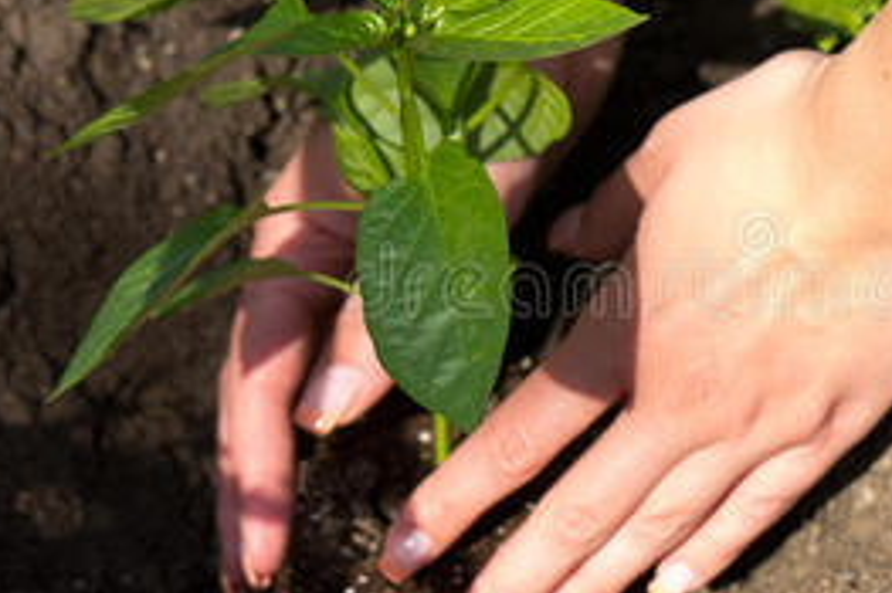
> Could you check if the green leaf at <439, 282> is closer to the camera than 150 centimeters? Yes or no?
Yes.
> depth of the surface at <66, 550>
78.9 centimeters.
> Check: the surface at <140, 530> nearer than 120 centimeters to camera? Yes or no?
Yes.
> distance from camera to the surface at <829, 516>?
80.2 centimeters.
> Need depth of the surface at <130, 421> from the camera.
83.6 centimeters.
> Determine the distance from the surface at <130, 421> to the green leaf at <439, 282>.
26.7 centimeters.
